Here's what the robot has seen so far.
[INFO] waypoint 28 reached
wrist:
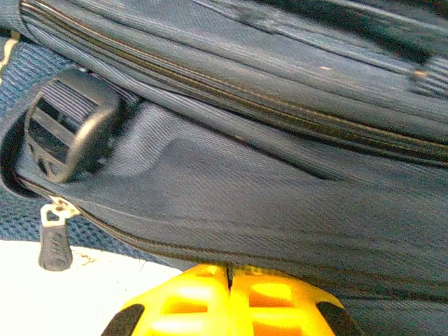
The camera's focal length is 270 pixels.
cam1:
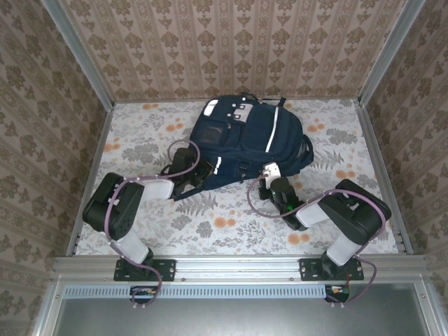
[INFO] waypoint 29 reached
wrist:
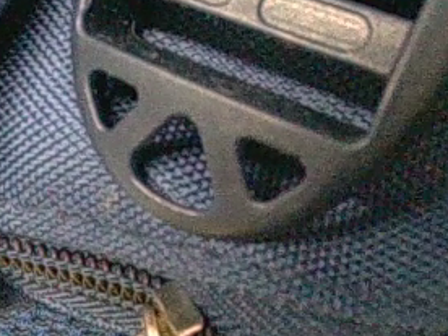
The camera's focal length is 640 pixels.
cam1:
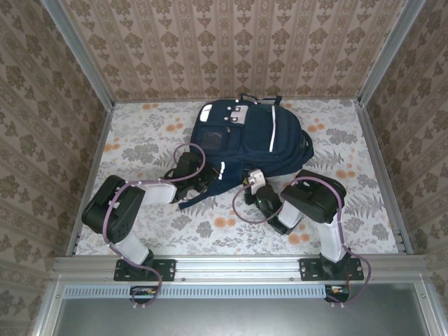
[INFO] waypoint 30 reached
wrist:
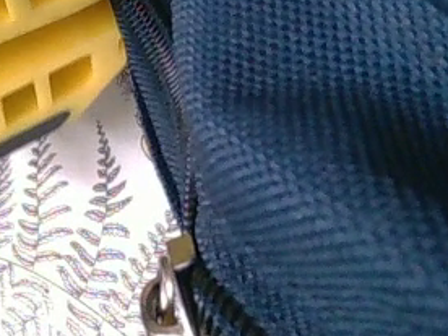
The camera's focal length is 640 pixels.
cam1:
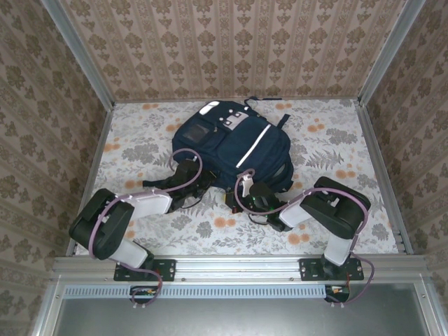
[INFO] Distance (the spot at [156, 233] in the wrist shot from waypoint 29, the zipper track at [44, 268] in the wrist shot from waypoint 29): 1.5cm
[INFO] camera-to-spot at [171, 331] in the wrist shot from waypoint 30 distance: 7.3cm
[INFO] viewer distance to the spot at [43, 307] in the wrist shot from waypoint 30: 18.0cm
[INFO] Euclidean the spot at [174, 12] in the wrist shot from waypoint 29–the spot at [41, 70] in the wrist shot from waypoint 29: 1.6cm
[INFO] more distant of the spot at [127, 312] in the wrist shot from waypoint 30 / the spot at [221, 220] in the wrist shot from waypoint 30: the spot at [127, 312] in the wrist shot from waypoint 30
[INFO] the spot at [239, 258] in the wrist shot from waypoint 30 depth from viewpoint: 7.1cm
